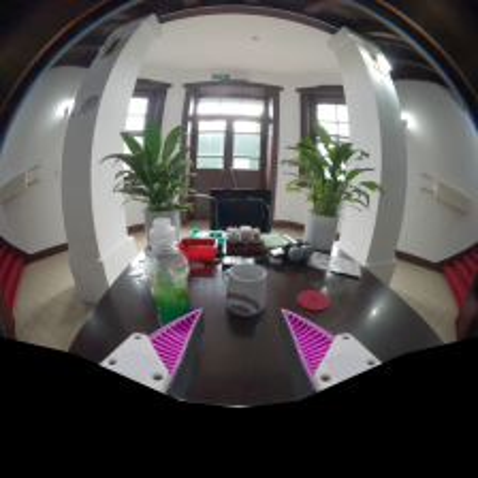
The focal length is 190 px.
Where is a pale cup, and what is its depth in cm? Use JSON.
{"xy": [248, 289], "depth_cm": 37.6}
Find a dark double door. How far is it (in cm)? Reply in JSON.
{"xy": [229, 146], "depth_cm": 360.5}
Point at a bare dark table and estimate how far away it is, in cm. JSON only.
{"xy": [246, 368], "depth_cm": 26.2}
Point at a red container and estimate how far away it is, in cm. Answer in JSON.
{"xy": [201, 250], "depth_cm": 62.2}
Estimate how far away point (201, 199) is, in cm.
394.4
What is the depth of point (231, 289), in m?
0.391
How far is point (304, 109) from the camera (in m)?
2.879
